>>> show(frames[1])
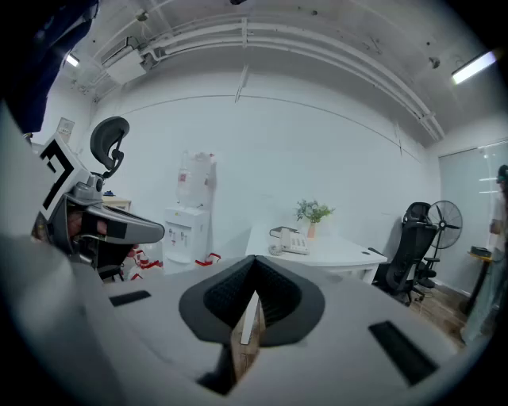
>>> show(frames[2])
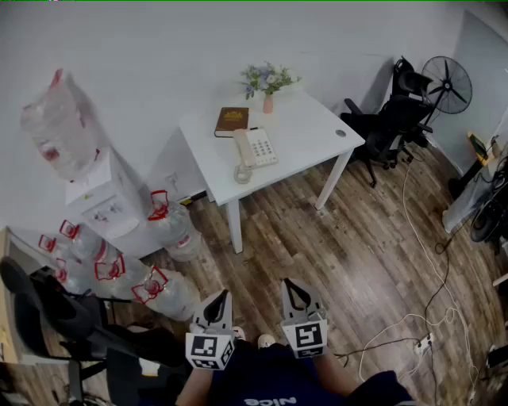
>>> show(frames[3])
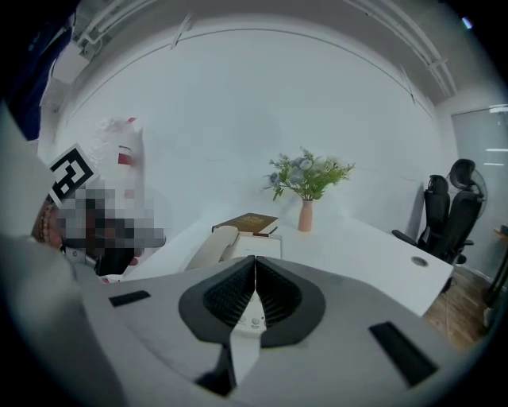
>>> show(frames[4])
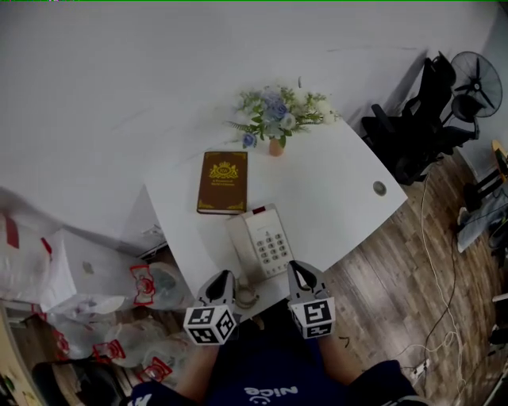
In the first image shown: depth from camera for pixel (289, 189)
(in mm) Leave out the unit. 1098
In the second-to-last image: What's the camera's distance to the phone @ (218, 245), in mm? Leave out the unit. 220
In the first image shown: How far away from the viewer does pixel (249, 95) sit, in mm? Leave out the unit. 1130
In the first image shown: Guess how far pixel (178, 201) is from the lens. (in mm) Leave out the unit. 895
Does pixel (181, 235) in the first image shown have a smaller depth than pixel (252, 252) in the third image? No.
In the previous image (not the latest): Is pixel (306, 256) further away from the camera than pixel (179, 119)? No.
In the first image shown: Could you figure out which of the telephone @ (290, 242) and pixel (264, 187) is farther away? pixel (264, 187)
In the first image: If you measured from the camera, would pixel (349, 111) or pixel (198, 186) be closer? pixel (198, 186)
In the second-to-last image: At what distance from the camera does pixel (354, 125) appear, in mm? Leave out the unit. 540
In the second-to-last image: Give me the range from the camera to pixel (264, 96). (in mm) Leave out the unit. 528
